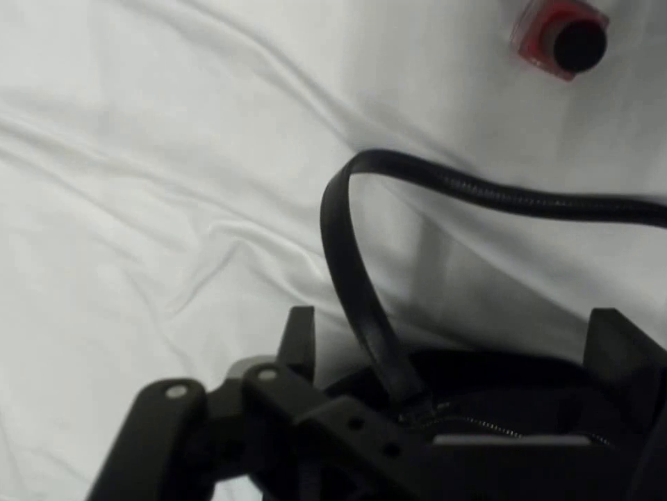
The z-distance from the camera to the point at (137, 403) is 10.6 centimeters.
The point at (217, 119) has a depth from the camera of 29.9 centimeters.
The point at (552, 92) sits 25.0 centimeters from the camera.
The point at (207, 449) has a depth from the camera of 11.1 centimeters.
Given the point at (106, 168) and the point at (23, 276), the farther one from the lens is the point at (23, 276).
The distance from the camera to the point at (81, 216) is 35.1 centimeters.
